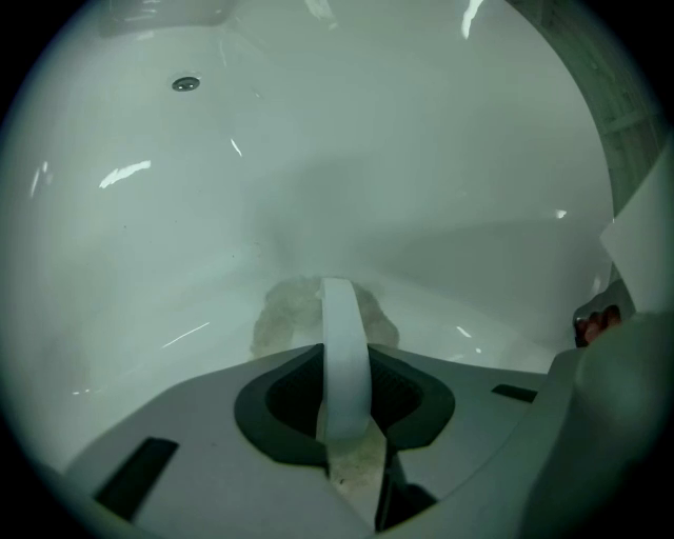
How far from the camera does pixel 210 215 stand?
20.0cm

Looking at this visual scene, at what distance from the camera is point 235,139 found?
0.700 feet

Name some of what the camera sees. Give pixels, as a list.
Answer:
- white band (343, 347)

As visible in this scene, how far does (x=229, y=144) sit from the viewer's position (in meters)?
0.211

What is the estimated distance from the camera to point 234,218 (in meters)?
0.219

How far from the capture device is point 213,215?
203 millimetres

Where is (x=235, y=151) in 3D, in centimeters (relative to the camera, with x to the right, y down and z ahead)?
(-18.0, -21.0, 21.5)

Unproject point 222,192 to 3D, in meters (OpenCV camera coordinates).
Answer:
(-0.185, -0.126, 0.211)

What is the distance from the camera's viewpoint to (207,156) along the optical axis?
0.638 ft

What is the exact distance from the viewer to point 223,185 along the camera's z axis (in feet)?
0.694

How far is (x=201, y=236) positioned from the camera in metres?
0.193
